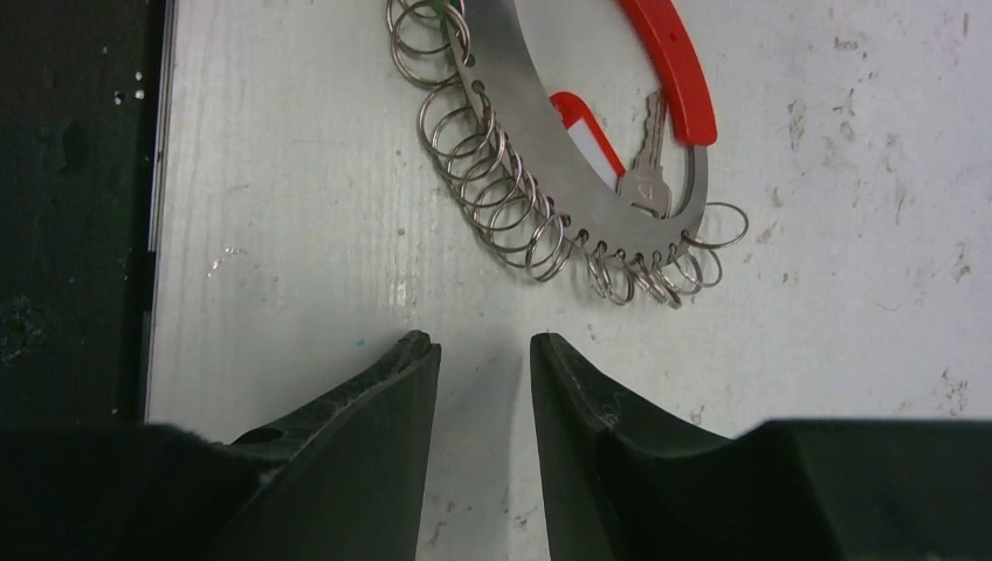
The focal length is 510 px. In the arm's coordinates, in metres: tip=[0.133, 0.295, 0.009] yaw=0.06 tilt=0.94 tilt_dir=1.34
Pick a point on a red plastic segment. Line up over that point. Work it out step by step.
Red plastic segment: at (683, 87)
Going straight down, the gripper lands at: (471, 338)
Gap right in the image ≈ 0.080 m
Gap up in the image ≈ 0.089 m
Image right, in the arm's axes = (cos(yaw), sin(yaw)) = (cos(0.06), sin(0.06)) = (0.998, 0.060)
Image up, in the arm's axes = (-sin(yaw), cos(yaw)) = (-0.060, 0.998)
Move = gap right × image right + gap up × image up = 0.080 × (0.998, 0.060) + 0.089 × (-0.060, 0.998) = (0.075, 0.094) m
New position = tip + move = (0.133, 0.295) + (0.075, 0.094) = (0.208, 0.389) m
Length of the move = √(0.075² + 0.094²) = 0.120 m
Lined up already (within 0.02 m)? 0.120 ≥ 0.02, so no
